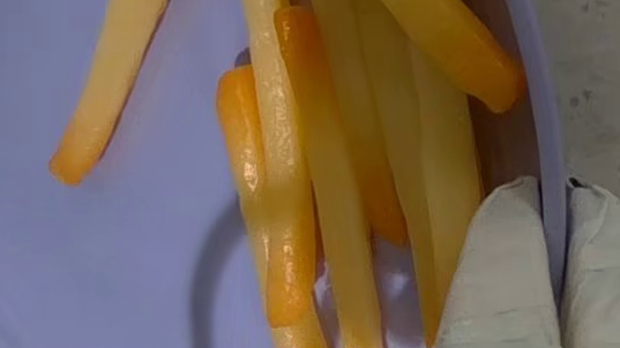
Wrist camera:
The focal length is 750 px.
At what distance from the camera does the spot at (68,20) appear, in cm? It's about 20.8 centimetres away.
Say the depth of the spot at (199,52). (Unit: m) 0.189 metres or so.
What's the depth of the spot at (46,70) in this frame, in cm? I'd estimate 21.5 centimetres.
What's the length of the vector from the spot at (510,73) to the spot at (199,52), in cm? Around 9.3 centimetres, point to point.
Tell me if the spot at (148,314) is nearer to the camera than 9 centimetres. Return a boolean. False
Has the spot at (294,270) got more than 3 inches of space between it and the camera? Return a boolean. True
